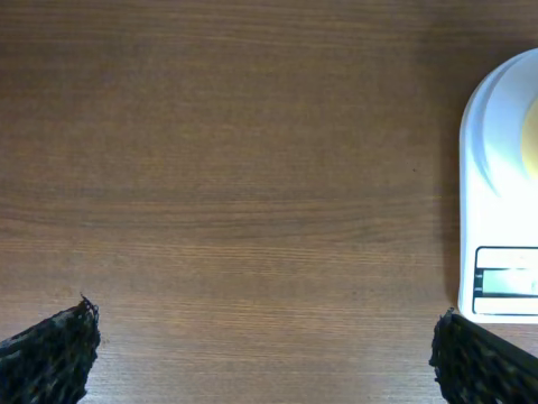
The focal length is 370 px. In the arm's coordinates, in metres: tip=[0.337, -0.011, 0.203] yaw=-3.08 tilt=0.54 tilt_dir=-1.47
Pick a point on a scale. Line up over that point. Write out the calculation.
Scale: at (506, 134)
Going straight down, the gripper lands at: (275, 264)
Offset right in the picture ≈ 0.174 m
Offset up in the picture ≈ 0.102 m
Picture right, in the arm's axes = (cos(yaw), sin(yaw)) = (cos(-3.08), sin(-3.08)) = (-0.998, -0.062)
Picture up, in the arm's axes = (-sin(yaw), cos(yaw)) = (0.062, -0.998)
Move = offset right · picture right + offset up · picture up = 0.174 · (-0.998, -0.062) + 0.102 · (0.062, -0.998) = (-0.167, -0.113) m
Goal = tip + move = (0.337, -0.011) + (-0.167, -0.113) = (0.170, -0.124) m
Distance to move = √((-0.167)² + (-0.113)²) = 0.202 m
Lined up before the move (within 0.02 m)? 0.202 ≥ 0.02, so no
